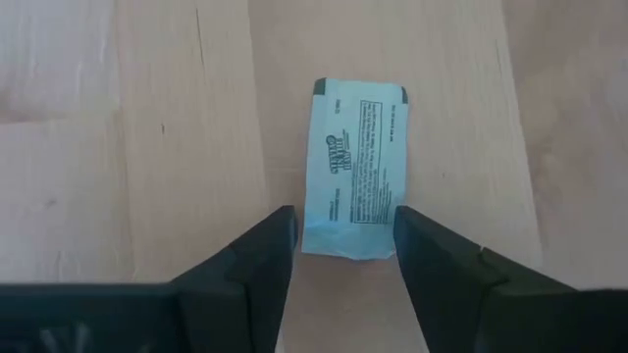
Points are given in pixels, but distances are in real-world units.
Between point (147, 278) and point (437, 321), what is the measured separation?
0.085 meters

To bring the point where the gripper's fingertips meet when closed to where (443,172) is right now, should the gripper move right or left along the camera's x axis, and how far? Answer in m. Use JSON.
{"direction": "right", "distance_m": 0.033}

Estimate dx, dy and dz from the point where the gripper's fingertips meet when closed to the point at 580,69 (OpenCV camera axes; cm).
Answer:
(8.2, -5.6, 0.1)

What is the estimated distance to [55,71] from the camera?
0.102 m

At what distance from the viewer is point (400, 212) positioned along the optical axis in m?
0.101

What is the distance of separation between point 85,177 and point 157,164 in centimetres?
2.3

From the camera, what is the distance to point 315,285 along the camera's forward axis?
0.102m

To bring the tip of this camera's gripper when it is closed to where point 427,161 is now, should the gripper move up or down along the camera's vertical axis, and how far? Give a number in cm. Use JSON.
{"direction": "up", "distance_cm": 2.4}

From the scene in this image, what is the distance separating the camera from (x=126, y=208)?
100 mm

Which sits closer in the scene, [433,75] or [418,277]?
[418,277]

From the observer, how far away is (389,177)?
0.344 feet

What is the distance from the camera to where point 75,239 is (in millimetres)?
99

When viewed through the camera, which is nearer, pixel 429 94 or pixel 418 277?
pixel 418 277

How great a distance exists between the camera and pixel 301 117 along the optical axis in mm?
104

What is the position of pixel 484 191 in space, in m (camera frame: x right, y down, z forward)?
(0.057, 0.005, 0.106)

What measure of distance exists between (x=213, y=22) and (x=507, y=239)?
0.399 ft

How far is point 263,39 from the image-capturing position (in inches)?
4.14

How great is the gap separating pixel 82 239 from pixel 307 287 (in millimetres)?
72

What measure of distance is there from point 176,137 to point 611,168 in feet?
0.483

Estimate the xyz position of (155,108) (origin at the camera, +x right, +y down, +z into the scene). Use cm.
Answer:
(-5.1, -2.2, 10.2)

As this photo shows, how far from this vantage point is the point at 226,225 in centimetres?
10.1

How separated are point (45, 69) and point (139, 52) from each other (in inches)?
1.18

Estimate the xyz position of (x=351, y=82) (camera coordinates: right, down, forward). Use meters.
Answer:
(0.013, -0.031, 0.106)

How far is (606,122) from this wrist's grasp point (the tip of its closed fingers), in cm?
9.8
